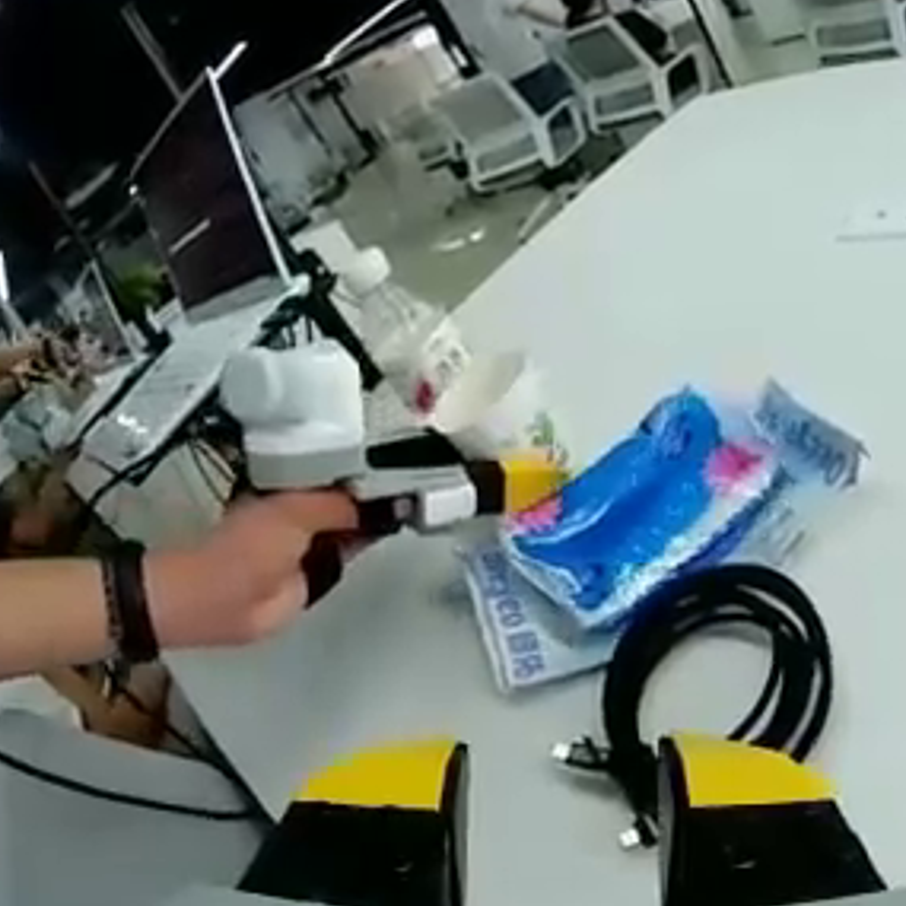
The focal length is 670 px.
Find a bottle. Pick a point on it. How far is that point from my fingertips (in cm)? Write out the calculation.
Where the fingertips would meet: at (600, 711), depth ≈ 12.8 cm
Bottle: at (418, 348), depth ≈ 42.2 cm
Ahead = object depth - fingertip depth = 42.2 - 12.8 = 29.4 cm
Right of the fingertips ≈ -9.2 cm
Down from the fingertips ≈ -11.3 cm
Distance = √(ahead² + right² + down²) = √(29.4² + (-9.2)² + (-11.3)²) = 32.8 cm
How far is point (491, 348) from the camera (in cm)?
64.5
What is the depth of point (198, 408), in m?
0.536
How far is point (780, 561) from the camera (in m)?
0.295
